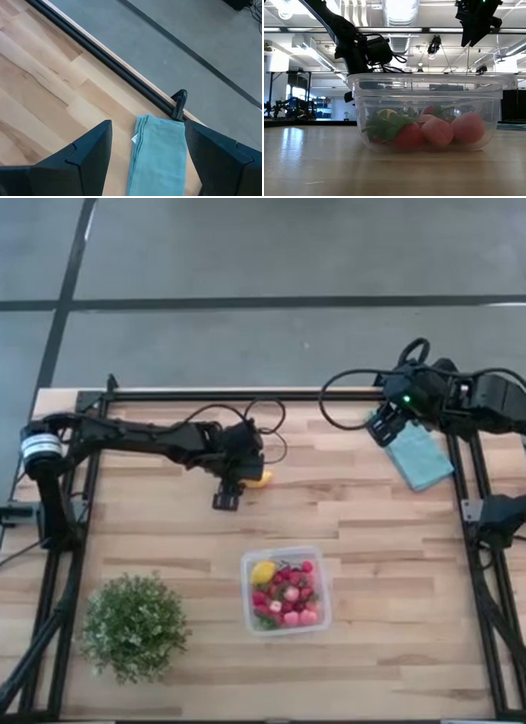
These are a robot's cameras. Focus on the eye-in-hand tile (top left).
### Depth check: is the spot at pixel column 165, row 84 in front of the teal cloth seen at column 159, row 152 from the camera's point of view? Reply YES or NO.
NO

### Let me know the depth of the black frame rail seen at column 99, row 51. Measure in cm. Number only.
42.1

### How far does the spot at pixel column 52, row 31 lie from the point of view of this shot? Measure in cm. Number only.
42.5

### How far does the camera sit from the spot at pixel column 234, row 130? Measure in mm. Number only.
1519

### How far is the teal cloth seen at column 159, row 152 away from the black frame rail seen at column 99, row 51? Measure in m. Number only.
0.265

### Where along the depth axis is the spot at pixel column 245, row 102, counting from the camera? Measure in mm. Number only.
1673

